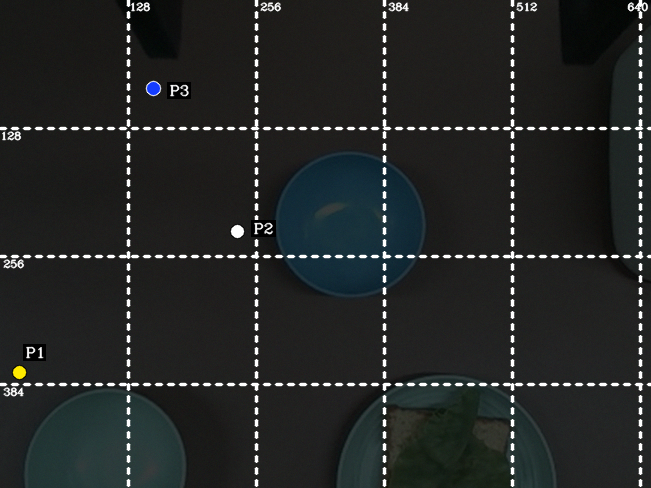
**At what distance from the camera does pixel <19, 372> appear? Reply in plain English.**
In camera coordinates, pixel <19, 372> has a depth of 60.2 cm.

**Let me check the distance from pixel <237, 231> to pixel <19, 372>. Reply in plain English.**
Taking depth into account, pixel <237, 231> and pixel <19, 372> are 24.4 cm apart.

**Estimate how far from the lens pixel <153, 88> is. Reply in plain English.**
The estimated depth of pixel <153, 88> from the camera is 65.9 cm.

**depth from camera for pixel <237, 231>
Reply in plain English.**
Measured from the camera, pixel <237, 231> is 63.6 cm away.

